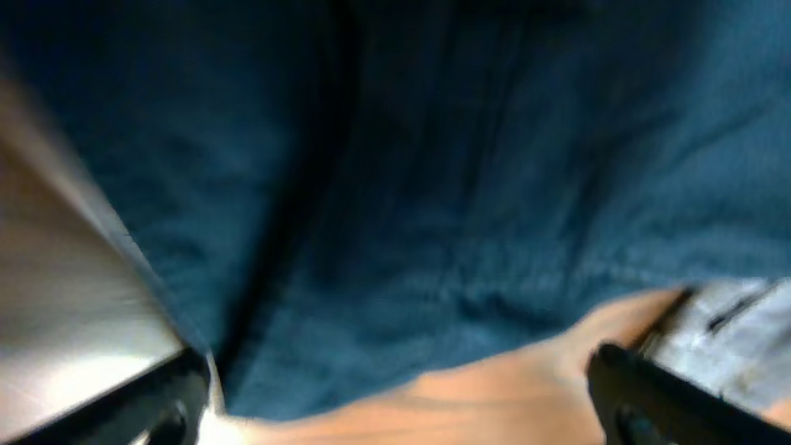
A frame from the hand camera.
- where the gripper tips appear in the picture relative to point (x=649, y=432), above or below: above
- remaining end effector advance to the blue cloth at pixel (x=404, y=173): 15mm
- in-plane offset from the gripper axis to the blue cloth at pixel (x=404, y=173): right 2mm; up 42mm
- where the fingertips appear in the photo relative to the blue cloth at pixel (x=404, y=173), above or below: below
